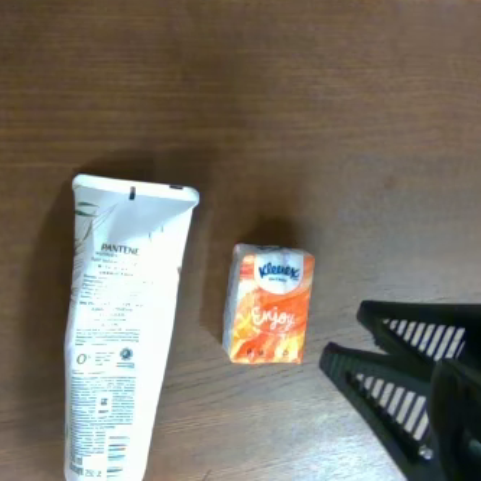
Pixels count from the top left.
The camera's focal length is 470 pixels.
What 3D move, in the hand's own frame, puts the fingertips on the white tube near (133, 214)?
3.7 cm left, 4.2 cm down and 17.2 cm forward.

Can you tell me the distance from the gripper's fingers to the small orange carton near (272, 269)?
20.9 cm.

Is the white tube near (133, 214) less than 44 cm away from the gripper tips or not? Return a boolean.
True

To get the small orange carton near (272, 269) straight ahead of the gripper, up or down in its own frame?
Down.

